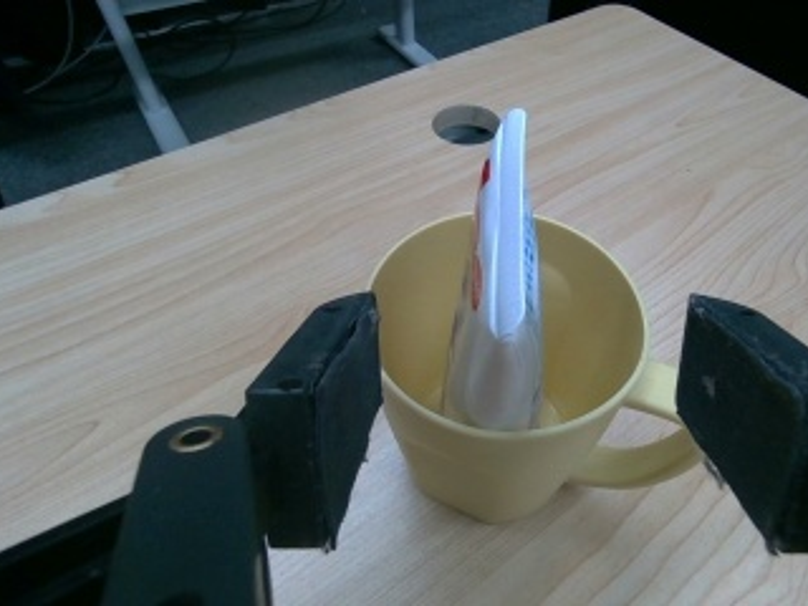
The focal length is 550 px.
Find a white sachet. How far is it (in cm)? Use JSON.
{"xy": [498, 347], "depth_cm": 10.0}
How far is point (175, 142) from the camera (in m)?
1.361
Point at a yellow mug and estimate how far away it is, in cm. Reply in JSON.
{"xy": [493, 473], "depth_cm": 16.2}
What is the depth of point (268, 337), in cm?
27.6
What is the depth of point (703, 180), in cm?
36.7
